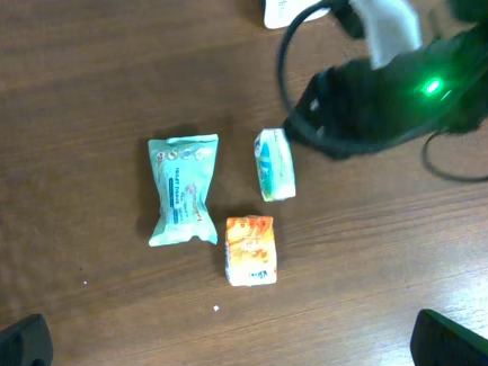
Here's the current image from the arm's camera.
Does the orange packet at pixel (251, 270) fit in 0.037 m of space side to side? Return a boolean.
false

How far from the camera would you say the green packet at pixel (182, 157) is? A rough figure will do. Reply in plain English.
It's 0.39 m away.

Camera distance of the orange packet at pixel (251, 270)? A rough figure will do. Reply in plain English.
That's 0.40 m.

